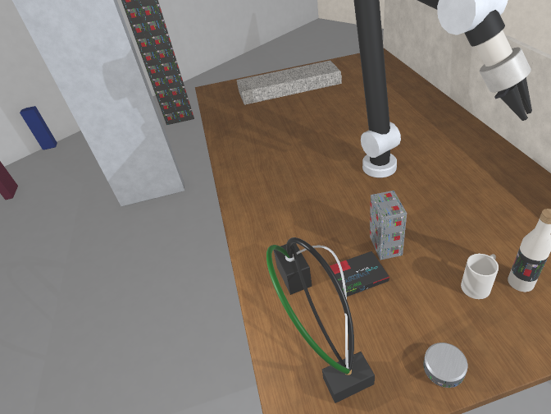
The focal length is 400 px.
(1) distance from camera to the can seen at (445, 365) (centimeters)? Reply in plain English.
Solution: About 79.3 cm.
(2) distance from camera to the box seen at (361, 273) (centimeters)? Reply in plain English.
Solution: About 101.8 cm.
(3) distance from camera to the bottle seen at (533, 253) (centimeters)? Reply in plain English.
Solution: About 84.4 cm.
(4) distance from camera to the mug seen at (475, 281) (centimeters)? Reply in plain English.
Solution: About 89.6 cm.
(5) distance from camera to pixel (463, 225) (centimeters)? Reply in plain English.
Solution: About 111.4 cm.
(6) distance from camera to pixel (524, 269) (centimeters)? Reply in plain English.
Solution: About 88.3 cm.
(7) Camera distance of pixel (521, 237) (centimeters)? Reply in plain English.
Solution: Depth: 104.9 cm.
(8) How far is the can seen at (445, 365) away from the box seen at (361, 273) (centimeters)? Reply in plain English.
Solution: About 30.0 cm apart.
